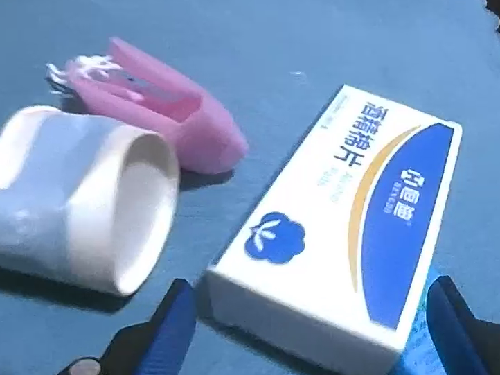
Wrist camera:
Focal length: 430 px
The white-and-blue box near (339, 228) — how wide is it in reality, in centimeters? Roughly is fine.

5cm.

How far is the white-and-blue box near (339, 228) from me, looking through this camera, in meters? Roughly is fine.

0.12m.

